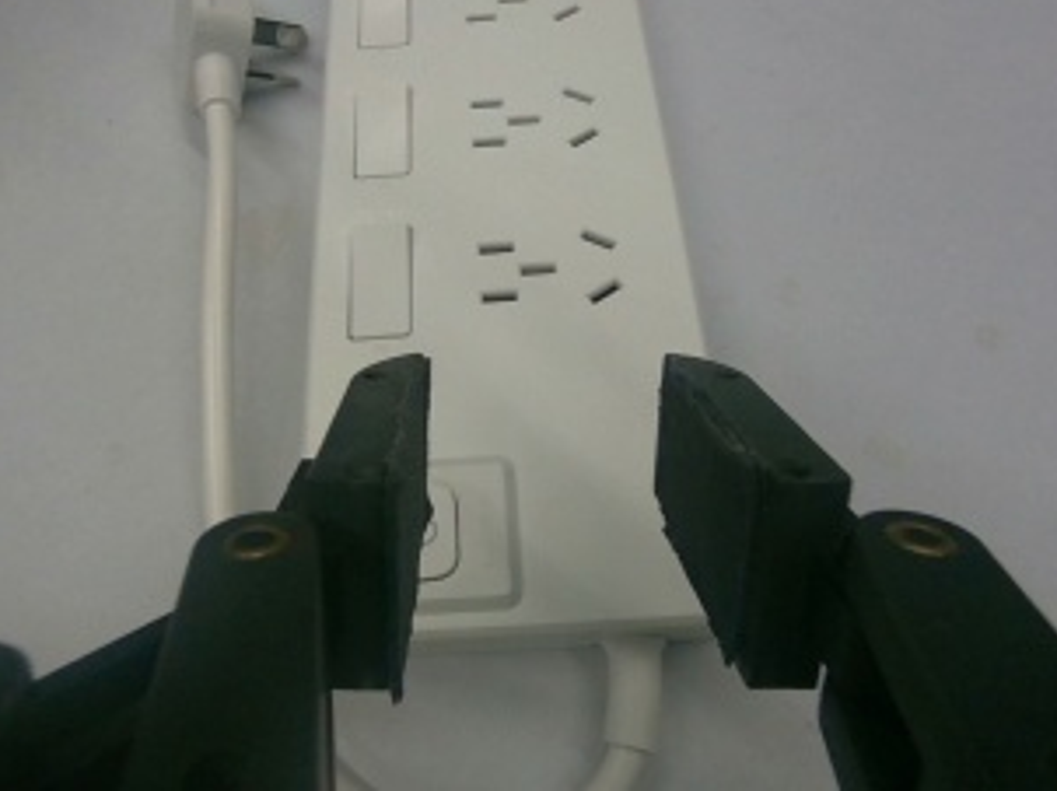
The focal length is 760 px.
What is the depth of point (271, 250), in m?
0.20
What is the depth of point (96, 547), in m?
0.17
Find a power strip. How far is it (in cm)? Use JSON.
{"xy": [509, 215], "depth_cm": 17.5}
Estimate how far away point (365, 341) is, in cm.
16.4
